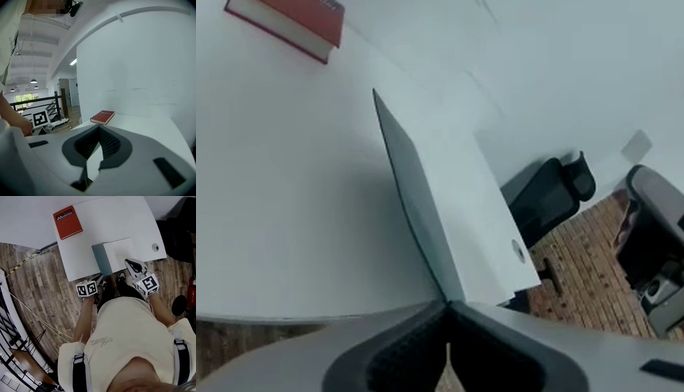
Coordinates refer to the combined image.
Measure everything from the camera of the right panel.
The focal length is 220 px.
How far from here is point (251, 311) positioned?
0.093 m

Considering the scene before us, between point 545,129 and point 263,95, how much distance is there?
3.337 feet

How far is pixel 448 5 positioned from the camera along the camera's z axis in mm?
438

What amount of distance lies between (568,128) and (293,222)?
3.745ft

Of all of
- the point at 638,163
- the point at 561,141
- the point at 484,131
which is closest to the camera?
the point at 484,131

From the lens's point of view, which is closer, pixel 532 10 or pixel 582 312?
pixel 532 10

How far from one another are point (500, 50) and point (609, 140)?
1013mm

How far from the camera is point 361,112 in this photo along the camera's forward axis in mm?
288

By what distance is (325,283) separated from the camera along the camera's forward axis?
0.138 meters

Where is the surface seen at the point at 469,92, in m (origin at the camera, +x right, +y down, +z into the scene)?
(0.094, -0.340, 0.673)

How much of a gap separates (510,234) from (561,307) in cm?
137.0

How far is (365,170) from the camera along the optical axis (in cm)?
23.5

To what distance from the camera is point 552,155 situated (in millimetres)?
1111

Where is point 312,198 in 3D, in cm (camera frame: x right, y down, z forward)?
(-10.4, 0.2, 16.5)

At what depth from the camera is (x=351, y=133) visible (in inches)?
9.71

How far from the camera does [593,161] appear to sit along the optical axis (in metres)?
1.277

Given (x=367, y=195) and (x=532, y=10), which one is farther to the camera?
(x=532, y=10)
